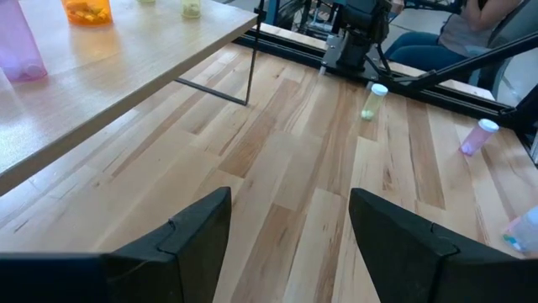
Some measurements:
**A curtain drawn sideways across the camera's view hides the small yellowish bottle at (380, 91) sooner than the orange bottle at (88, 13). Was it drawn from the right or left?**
right

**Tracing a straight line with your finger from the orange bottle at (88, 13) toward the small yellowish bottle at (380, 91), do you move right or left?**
right

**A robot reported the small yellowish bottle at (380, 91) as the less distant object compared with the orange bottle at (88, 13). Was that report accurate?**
no

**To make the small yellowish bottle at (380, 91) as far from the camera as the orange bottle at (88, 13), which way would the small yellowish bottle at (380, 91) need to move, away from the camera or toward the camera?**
toward the camera

